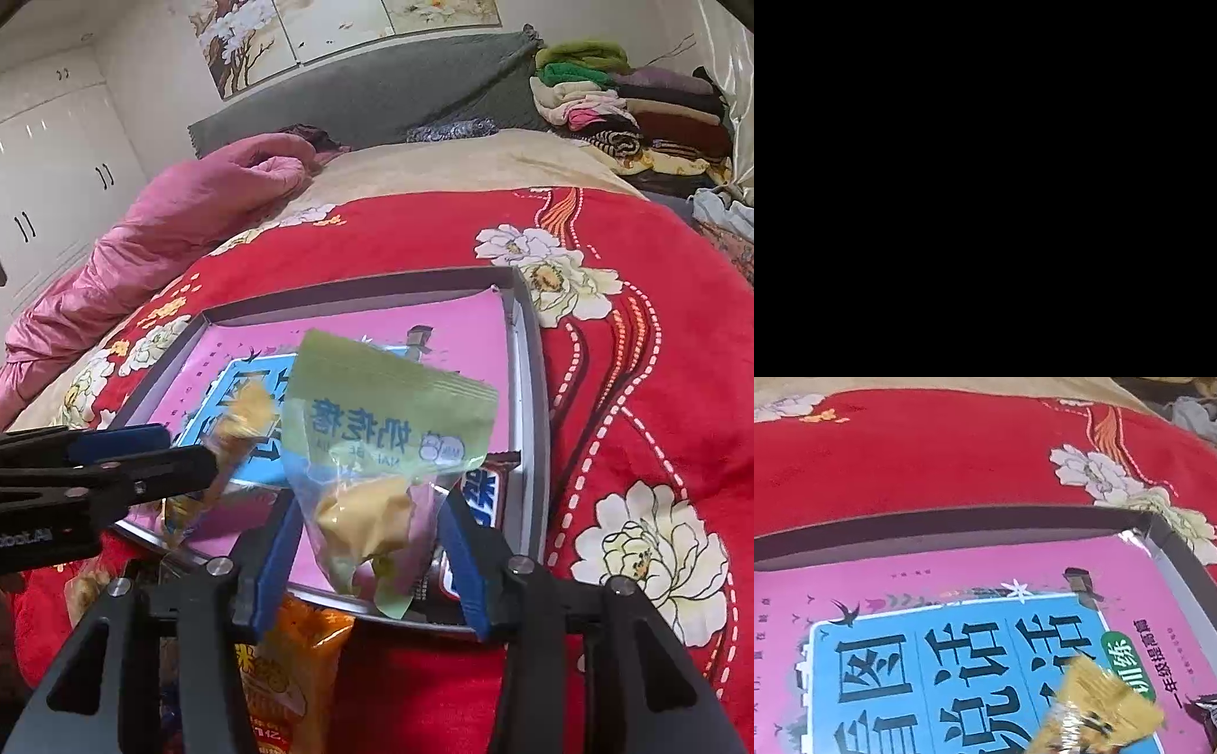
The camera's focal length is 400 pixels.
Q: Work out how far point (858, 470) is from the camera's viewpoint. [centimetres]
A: Approximately 35.2 centimetres
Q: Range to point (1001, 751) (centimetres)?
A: Approximately 16.6 centimetres
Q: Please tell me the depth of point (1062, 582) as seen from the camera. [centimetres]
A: Approximately 25.4 centimetres
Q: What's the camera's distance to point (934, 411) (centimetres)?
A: Approximately 46.8 centimetres
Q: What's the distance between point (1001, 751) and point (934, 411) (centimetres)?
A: Approximately 41.4 centimetres
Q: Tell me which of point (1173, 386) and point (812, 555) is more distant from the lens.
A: Point (1173, 386)
